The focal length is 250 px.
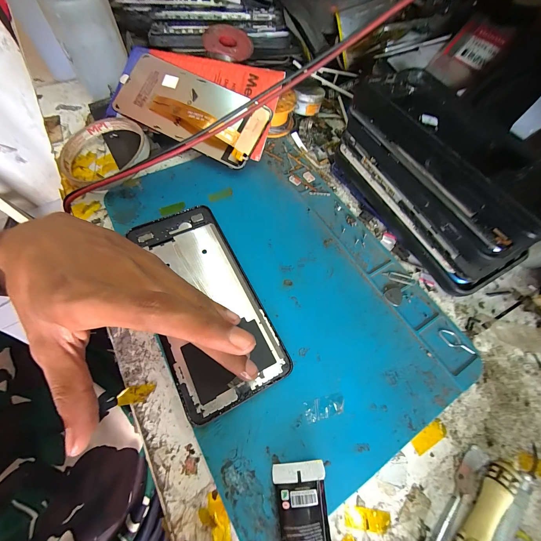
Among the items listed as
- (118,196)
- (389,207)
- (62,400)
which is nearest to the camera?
(62,400)

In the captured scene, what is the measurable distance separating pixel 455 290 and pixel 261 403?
16.8cm

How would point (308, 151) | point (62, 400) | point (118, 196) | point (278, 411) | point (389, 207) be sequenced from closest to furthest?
point (62, 400)
point (278, 411)
point (389, 207)
point (118, 196)
point (308, 151)

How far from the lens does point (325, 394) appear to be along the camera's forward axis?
16.9 cm

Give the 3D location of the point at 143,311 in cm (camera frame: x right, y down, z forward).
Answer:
(-5.2, 1.7, 10.3)

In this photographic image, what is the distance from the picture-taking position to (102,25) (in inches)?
9.98

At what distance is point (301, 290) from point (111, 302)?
13.3cm

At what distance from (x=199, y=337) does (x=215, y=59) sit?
29.8 centimetres

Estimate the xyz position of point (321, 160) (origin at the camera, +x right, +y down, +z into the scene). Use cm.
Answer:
(5.5, -12.0, 27.2)

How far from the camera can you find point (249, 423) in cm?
15.9

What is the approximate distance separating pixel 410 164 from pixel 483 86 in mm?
131

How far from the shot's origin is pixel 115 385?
33.3 cm

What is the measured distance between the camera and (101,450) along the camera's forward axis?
29.1 cm

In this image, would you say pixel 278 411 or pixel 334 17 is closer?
pixel 278 411

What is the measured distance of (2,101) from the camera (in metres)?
0.993

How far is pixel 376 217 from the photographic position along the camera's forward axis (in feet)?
0.778

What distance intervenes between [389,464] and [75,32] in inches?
17.72

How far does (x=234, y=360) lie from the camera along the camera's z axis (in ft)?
0.473

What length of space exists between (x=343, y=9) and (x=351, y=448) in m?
0.423

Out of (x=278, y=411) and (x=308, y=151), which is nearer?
(x=278, y=411)

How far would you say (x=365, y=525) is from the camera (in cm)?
14.2

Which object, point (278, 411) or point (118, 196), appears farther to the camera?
point (118, 196)

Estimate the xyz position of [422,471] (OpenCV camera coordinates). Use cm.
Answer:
(9.4, 12.3, 15.4)
